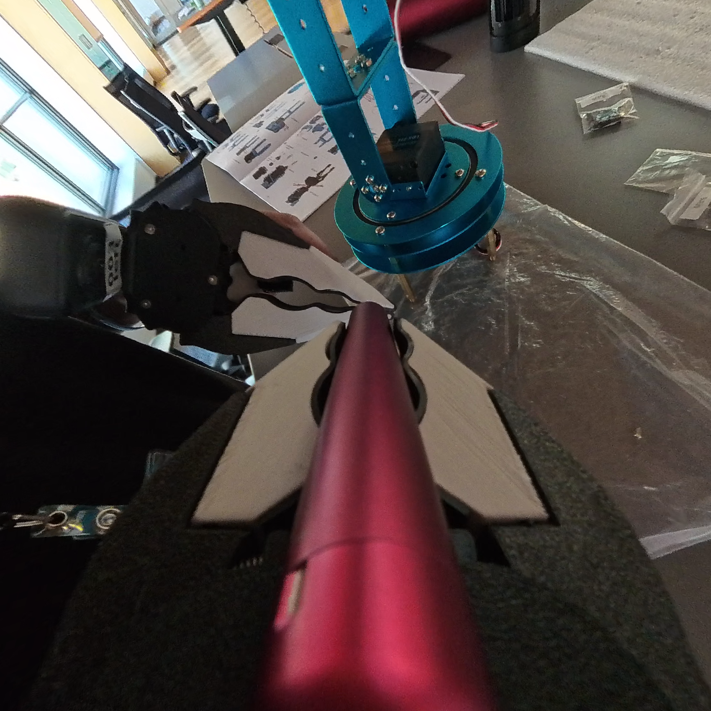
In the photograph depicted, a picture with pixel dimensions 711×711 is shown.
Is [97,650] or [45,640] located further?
[45,640]

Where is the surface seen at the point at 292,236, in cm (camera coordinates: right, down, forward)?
(-3.7, -7.1, 20.4)

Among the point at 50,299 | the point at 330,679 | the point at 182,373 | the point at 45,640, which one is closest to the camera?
the point at 330,679

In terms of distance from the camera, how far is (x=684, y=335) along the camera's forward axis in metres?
0.181

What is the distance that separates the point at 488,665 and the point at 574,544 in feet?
0.089

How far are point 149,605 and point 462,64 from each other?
1.953 feet

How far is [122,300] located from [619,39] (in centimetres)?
50.2

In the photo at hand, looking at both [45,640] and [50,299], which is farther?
[45,640]

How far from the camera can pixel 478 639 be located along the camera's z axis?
0.143 ft

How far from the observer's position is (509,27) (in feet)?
1.275

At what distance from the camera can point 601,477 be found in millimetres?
167

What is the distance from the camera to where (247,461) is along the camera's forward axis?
0.075m

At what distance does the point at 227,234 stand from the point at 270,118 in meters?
0.538

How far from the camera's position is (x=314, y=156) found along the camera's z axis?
1.581ft

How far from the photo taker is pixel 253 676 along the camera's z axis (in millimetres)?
42

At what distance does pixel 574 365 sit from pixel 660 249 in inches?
3.96

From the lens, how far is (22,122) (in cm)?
315.1

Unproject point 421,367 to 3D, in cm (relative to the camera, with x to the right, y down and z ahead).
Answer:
(2.0, 0.4, 10.2)

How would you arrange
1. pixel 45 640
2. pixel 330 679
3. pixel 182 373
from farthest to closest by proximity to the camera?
1. pixel 182 373
2. pixel 45 640
3. pixel 330 679

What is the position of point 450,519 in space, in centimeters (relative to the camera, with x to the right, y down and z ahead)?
(1.9, 3.2, 6.5)

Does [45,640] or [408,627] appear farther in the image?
[45,640]

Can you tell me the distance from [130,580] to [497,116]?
45.4 cm

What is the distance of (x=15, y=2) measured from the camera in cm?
311.6
